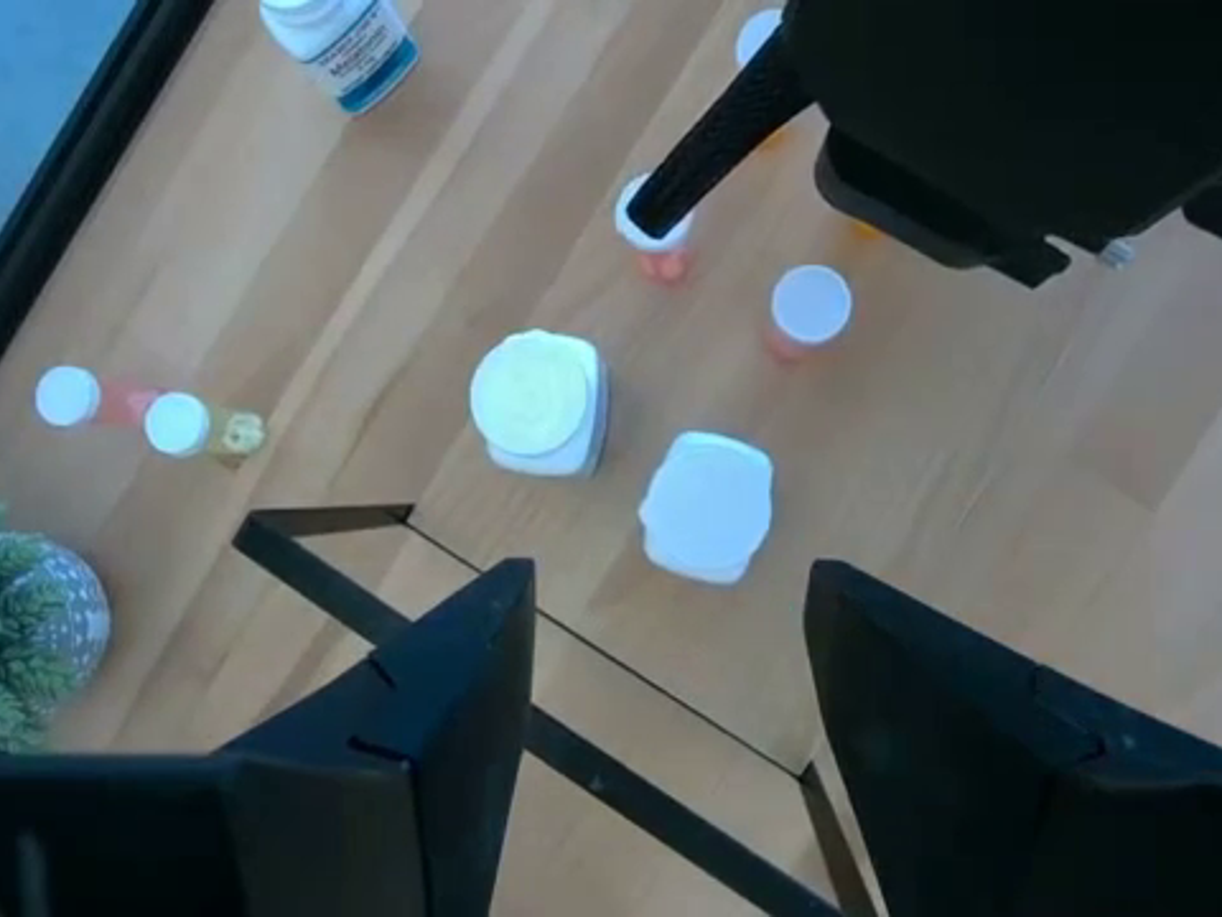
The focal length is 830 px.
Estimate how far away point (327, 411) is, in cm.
41.5
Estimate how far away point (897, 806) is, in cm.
8.0
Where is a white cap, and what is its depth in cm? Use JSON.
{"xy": [67, 385], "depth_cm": 36.4}
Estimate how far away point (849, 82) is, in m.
0.114
